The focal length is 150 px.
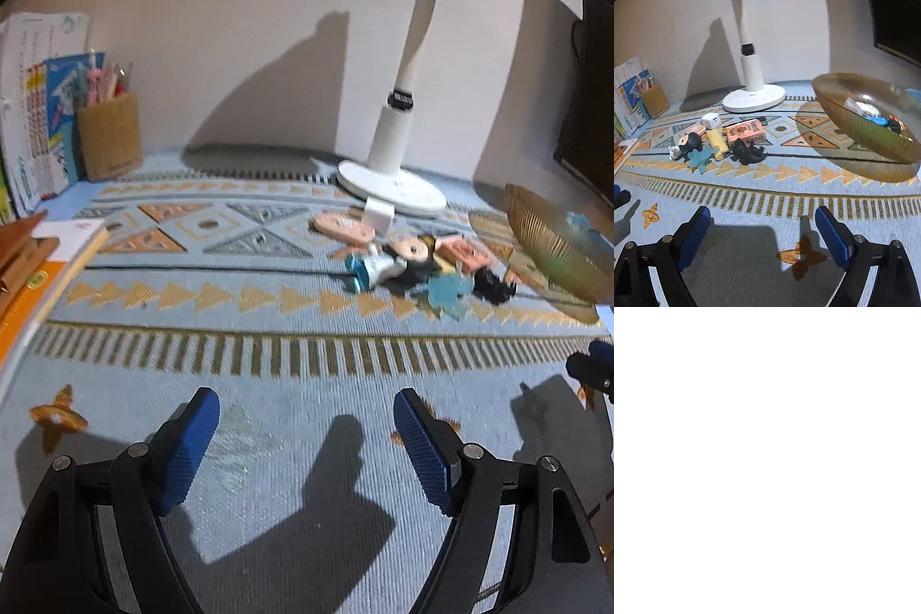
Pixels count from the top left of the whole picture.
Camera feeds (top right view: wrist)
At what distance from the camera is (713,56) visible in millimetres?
375

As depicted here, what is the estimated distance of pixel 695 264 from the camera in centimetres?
10.3

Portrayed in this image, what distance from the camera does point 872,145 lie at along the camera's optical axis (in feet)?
0.462

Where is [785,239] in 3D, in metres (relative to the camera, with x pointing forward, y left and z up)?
(0.119, -0.018, -0.078)

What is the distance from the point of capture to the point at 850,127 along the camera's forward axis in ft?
0.498

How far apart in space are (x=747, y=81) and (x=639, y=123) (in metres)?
0.475

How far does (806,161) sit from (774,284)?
0.481 ft

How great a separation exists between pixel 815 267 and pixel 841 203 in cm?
7.2

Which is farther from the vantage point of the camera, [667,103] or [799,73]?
[667,103]

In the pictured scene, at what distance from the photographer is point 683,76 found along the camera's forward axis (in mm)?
430

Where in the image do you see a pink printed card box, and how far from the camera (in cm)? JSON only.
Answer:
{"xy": [747, 131], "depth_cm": 21.9}

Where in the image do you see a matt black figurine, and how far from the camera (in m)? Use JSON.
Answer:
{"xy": [748, 152], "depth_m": 0.191}

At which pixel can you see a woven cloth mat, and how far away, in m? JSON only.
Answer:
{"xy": [808, 189], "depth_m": 0.156}

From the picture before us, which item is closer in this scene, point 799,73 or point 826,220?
point 826,220

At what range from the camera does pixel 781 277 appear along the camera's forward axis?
0.092m

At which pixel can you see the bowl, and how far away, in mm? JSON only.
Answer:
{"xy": [878, 131], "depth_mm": 117}

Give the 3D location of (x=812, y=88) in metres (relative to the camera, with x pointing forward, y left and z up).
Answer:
(0.377, -0.126, 0.184)

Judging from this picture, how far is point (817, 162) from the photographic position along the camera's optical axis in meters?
0.184

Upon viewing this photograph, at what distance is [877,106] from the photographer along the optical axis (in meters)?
0.259

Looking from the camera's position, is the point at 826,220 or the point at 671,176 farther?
the point at 671,176

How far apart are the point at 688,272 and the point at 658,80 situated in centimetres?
66.2
